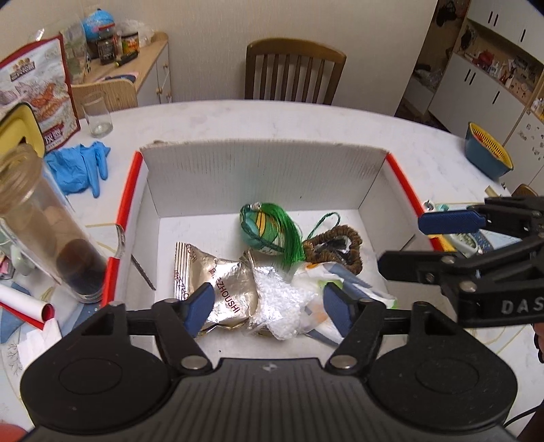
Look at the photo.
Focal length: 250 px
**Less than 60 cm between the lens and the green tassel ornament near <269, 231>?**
yes

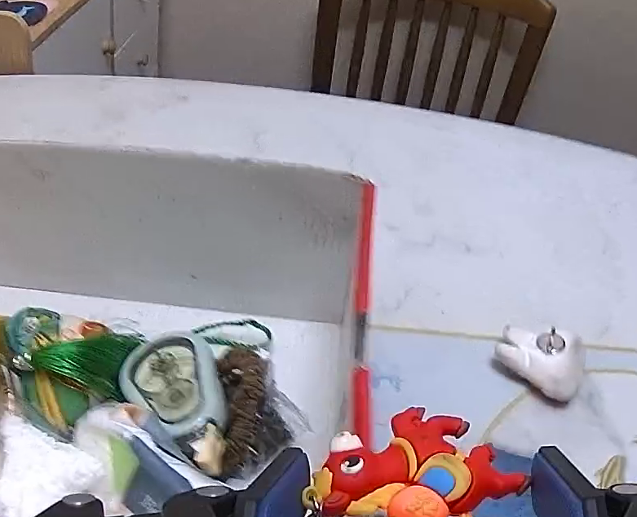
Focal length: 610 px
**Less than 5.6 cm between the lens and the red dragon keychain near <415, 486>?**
no

